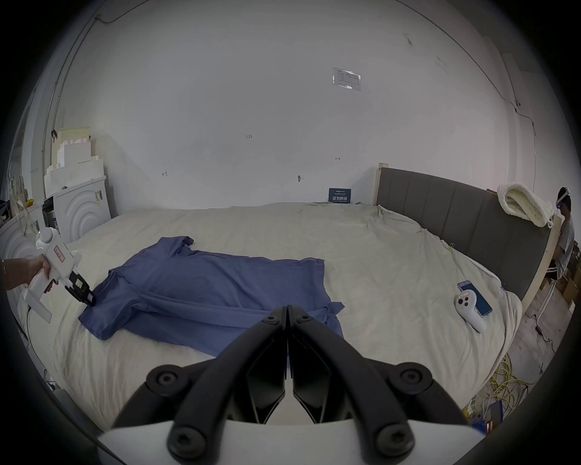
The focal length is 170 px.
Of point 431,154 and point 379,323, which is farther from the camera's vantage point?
point 431,154

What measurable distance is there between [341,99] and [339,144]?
345 millimetres

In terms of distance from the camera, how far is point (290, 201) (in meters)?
1.190

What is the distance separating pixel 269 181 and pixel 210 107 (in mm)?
673

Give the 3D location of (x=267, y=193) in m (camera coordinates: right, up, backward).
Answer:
(-0.160, 0.268, -1.149)

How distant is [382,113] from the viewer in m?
0.988

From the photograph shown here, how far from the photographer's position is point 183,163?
38.61 inches

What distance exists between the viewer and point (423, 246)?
21.72 inches

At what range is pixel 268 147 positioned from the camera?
3.378 feet

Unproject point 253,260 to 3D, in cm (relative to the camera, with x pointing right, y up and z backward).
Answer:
(-11.0, -8.0, -49.2)

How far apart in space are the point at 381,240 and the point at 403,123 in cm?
115.2

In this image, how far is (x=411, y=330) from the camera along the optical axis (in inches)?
10.49

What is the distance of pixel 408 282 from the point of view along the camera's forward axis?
39.9cm

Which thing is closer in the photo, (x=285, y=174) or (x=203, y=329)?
(x=203, y=329)

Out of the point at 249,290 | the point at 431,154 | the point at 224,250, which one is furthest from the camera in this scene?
the point at 431,154

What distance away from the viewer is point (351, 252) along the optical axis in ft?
1.810

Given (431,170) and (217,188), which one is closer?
(217,188)

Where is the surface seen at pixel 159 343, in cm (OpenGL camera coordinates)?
(-25.1, -21.0, -21.8)

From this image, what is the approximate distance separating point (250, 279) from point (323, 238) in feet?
1.116

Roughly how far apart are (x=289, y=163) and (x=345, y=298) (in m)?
0.954

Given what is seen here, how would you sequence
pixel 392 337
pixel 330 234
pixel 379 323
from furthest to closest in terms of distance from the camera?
1. pixel 330 234
2. pixel 379 323
3. pixel 392 337

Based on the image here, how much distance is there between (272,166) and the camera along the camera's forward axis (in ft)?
3.553

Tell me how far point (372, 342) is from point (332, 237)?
44.5 cm
